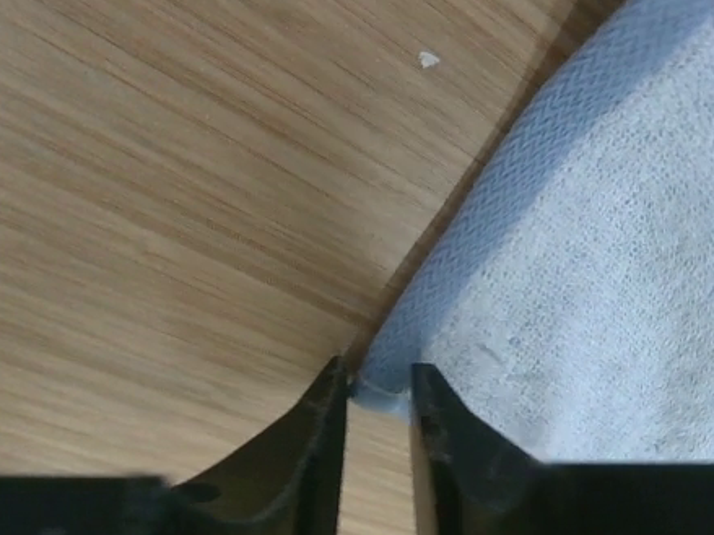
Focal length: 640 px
From the viewpoint of this photo, the spot at pixel column 43, row 18 is 4.4 in away.
Looking through the camera, the spot at pixel column 461, row 285 is about 5.7 in away.
The actual distance between the spot at pixel column 256, row 2 and the blue towel at column 657, row 213 is close to 3.9 in.
The spot at pixel column 648, row 178 and the spot at pixel column 700, row 145 are 0.5 in apart.
The estimated depth of the blue towel at column 657, row 213 from the camera is 5.8 in.
The spot at pixel column 648, row 178 lies at roughly 5.6 in from the camera.
The camera is separated from the spot at pixel column 100, row 148 by 4.8 in.
